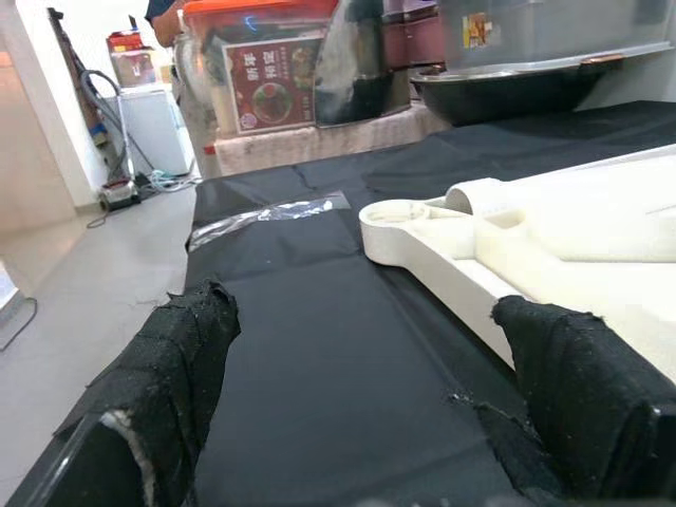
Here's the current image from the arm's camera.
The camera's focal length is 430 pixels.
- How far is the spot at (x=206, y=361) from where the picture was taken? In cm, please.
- ~8.4 centimetres
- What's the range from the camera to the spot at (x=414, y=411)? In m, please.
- ~0.201 metres
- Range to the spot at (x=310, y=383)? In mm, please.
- ~225 millimetres
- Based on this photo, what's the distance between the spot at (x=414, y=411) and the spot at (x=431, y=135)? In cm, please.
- ~57.2 centimetres
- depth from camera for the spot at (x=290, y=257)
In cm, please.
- ~36.3 centimetres
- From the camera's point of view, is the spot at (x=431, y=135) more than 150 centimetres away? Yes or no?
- no
